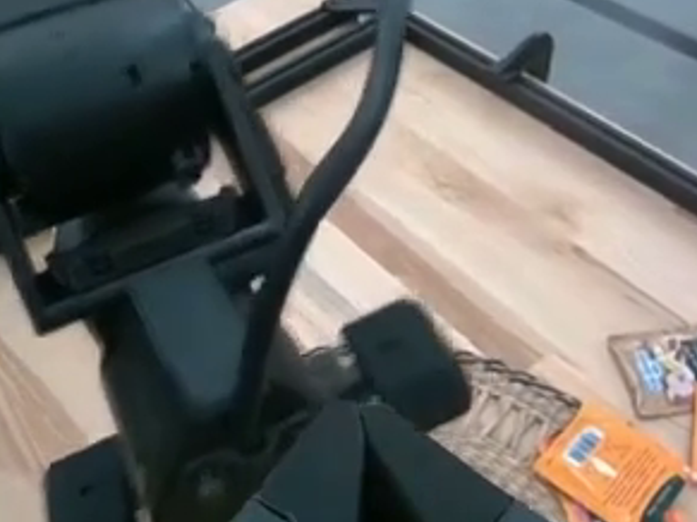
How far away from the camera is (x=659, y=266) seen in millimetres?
622

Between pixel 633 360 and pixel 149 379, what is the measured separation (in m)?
0.448

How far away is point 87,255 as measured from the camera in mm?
211

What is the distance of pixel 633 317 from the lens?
0.593 m

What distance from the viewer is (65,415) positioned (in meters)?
0.546

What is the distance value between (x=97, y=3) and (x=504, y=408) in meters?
0.410

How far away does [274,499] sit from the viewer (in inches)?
2.91

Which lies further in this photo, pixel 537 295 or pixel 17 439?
pixel 537 295

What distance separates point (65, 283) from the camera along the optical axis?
0.686 feet

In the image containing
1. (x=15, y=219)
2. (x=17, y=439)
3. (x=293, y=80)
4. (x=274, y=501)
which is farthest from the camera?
(x=293, y=80)

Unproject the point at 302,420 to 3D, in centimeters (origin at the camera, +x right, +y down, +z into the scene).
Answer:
(-1.2, 4.0, 19.3)

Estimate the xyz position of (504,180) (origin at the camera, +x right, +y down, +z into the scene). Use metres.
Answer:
(0.132, -0.069, 0.689)

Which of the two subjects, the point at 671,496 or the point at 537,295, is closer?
the point at 671,496

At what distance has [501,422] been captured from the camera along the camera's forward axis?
21.04 inches

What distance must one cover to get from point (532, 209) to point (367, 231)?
139 mm

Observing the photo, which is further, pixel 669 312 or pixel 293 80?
pixel 293 80

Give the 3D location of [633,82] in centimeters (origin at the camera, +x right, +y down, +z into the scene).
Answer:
(73.7, -46.4, 211.4)

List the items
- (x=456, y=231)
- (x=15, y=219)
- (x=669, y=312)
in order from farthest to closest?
(x=456, y=231), (x=669, y=312), (x=15, y=219)

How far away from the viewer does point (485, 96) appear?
76.5cm

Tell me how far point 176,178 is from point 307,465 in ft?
0.513

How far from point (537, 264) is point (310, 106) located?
0.278m

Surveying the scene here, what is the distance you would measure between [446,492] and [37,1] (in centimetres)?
19.1

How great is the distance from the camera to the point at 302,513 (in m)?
0.071
